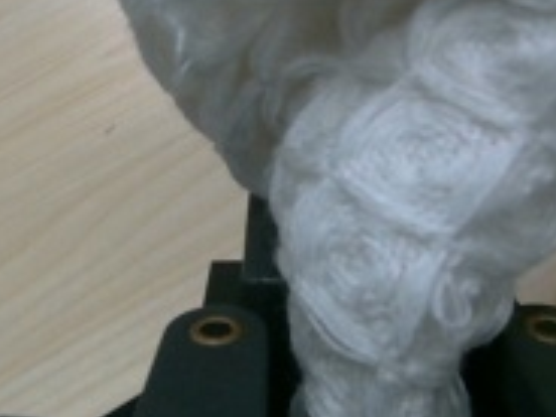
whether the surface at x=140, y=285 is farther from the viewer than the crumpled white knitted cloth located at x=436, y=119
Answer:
Yes
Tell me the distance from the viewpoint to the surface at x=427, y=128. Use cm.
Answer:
Approximately 6.7 centimetres
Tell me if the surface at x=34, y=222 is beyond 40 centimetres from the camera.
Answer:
No
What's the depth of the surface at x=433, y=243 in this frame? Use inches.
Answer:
Approximately 2.6 inches
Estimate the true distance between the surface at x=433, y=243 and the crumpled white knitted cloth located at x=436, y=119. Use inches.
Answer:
Approximately 0.5 inches
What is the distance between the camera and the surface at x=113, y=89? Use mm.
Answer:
Approximately 258 millimetres
